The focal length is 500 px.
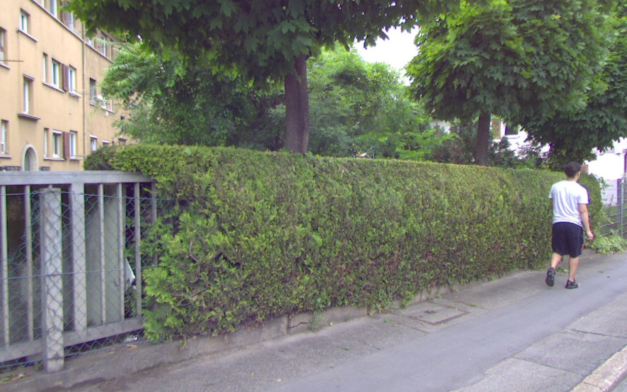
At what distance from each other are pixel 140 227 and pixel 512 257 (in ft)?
20.1

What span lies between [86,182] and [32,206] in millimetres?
427

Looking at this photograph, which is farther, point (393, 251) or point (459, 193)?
point (459, 193)

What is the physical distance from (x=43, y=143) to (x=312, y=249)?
18965 mm

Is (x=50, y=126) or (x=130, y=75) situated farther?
(x=50, y=126)

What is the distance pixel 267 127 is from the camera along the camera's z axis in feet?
43.7

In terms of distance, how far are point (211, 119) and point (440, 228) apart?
7.97m

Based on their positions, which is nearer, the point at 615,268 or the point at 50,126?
the point at 615,268

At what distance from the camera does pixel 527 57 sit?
23.2 ft

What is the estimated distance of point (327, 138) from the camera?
12.2 m

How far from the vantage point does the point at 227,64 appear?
5098 mm

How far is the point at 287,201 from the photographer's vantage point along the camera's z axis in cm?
428

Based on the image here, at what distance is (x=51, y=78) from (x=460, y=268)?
19704 millimetres

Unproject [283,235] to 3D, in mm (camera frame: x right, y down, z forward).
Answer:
(-256, 312, 4187)

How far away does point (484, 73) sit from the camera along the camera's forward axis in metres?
7.25

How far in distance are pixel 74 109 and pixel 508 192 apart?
2139 cm

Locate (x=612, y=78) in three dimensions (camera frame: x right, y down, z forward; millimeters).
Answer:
(5550, -2123, 9980)

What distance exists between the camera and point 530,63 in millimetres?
7125

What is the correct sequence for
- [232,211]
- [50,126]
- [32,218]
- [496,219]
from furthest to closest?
[50,126]
[496,219]
[232,211]
[32,218]

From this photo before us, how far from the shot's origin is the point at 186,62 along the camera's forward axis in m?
5.08

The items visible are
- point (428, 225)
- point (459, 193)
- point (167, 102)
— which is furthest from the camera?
point (167, 102)

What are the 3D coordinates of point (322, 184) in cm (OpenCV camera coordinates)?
(8, -10, 467)

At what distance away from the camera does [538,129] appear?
11456 millimetres
